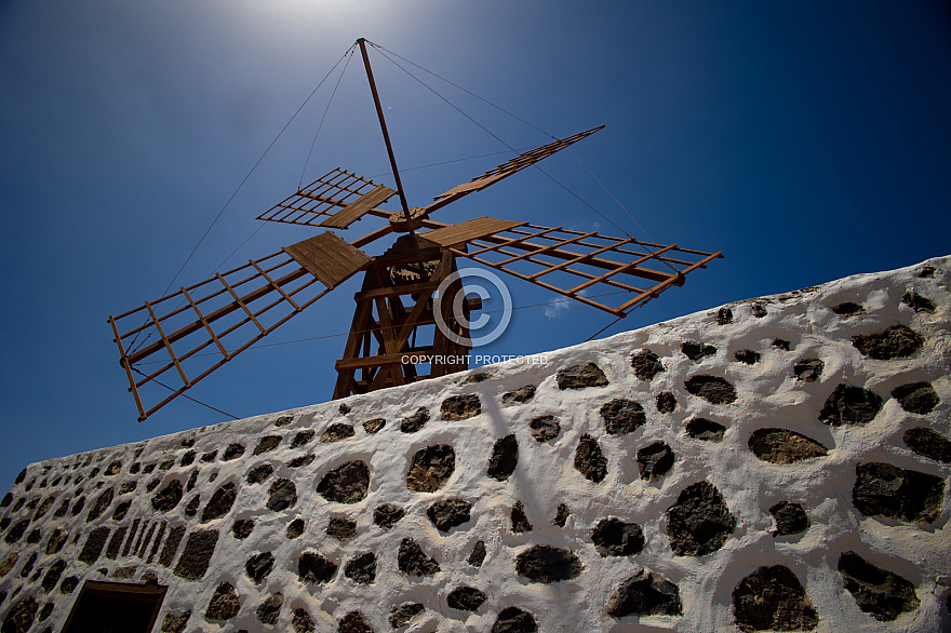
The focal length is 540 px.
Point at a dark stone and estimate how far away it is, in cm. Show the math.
Position in the image: (897, 493)
Opposite edges: (853, 486), (940, 500)
Apparent size = sqrt((940 - 853)^2 + (500 - 486)^2) = 88 px
Physical size ≈ 31.9 cm
Distance = focal length * physical size / apparent size = 540 * 31.9 / 88 = 195.8 cm
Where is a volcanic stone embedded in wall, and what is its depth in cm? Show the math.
Position in the image: (773, 602)
Opposite edges: (733, 592), (817, 616)
Apparent size = sqrt((817 - 733)^2 + (616 - 592)^2) = 87 px
Physical size ≈ 31.8 cm
Distance = focal length * physical size / apparent size = 540 * 31.8 / 87 = 197.4 cm
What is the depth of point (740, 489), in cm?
214.8
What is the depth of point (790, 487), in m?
2.08
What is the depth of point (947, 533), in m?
1.86
